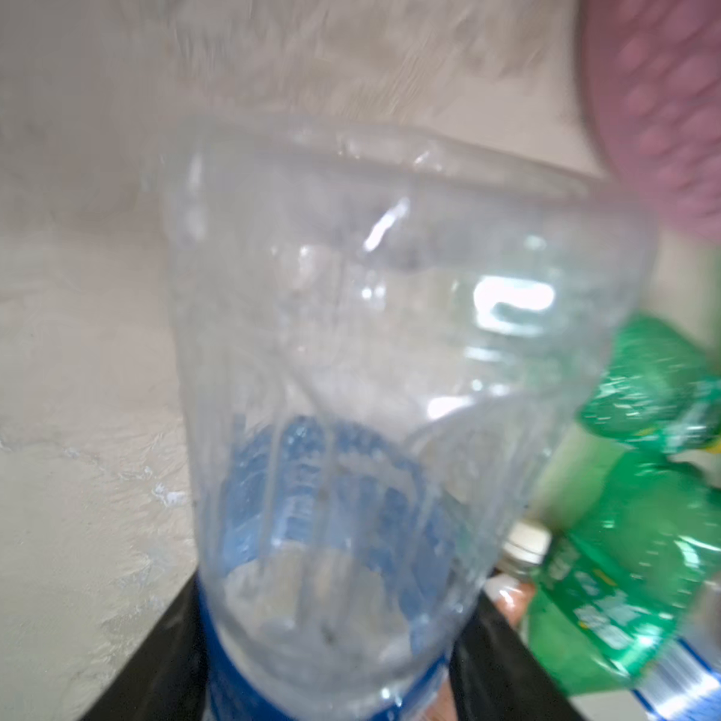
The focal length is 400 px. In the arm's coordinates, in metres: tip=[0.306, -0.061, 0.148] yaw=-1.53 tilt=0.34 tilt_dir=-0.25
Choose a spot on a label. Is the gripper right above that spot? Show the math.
Label: pixel (624, 622)
Where the gripper would land: (300, 411)
Gap right in the picture ≈ 0.158 m
Gap up in the picture ≈ -0.090 m
Picture right, in the arm's axes = (cos(yaw), sin(yaw)) = (cos(-1.53), sin(-1.53)) = (0.041, -0.999)
Picture up, in the arm's axes = (-sin(yaw), cos(yaw)) = (0.999, 0.041)
Move = gap right * picture right + gap up * picture up = 0.158 * (0.041, -0.999) + (-0.090) * (0.999, 0.041) = (-0.083, -0.162) m
New position = tip + move = (0.306, -0.061) + (-0.083, -0.162) = (0.223, -0.223) m
Distance to move = sqrt((-0.083)^2 + (-0.162)^2) = 0.182 m
Lined up (within 0.02 m)? 0.182 >= 0.02, so no
